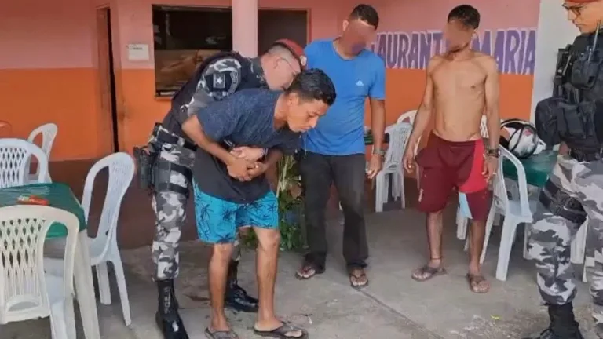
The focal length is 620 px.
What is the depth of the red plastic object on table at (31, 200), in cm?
285.4
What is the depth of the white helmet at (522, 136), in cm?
416.8
